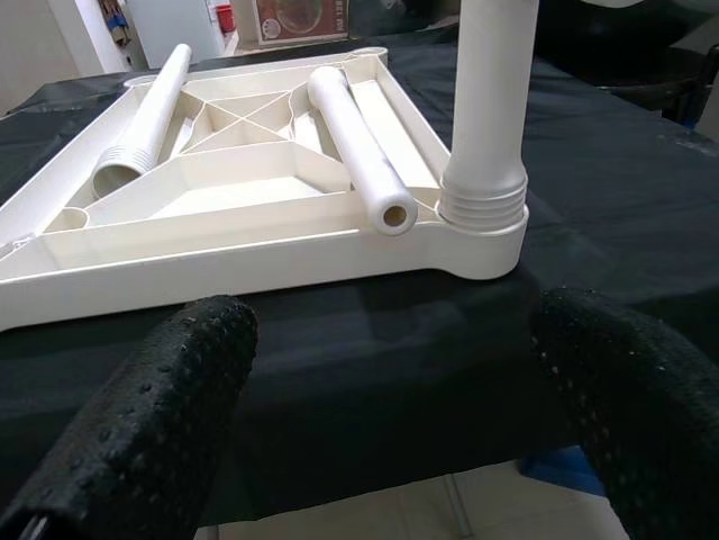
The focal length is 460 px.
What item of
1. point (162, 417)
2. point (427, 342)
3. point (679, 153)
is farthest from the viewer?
point (679, 153)

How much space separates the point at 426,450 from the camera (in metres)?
0.27

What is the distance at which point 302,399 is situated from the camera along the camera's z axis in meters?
0.24

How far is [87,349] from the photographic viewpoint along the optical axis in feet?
0.89

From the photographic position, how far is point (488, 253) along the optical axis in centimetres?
26.1

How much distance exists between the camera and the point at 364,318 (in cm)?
26.4

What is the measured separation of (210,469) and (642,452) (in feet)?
0.22

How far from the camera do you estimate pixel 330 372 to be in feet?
0.80

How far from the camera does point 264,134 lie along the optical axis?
43.4 centimetres

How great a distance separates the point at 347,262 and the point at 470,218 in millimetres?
78

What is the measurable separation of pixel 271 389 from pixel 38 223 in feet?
0.83

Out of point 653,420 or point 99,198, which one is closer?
point 653,420

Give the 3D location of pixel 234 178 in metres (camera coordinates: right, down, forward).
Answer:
(-0.112, -0.082, 0.408)

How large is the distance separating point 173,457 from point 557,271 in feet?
0.86

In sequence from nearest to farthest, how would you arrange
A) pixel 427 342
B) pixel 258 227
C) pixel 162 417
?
pixel 162 417, pixel 427 342, pixel 258 227

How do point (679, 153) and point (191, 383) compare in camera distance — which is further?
point (679, 153)

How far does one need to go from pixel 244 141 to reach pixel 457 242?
0.904 ft

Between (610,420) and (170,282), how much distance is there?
25.8 cm

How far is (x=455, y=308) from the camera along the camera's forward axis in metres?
0.26

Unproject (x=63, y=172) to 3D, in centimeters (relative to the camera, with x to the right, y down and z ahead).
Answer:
(-26.9, -8.9, 41.3)

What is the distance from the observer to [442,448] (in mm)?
270

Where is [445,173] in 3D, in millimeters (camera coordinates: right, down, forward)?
(49, -56, 264)

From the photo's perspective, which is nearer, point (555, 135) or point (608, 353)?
point (608, 353)
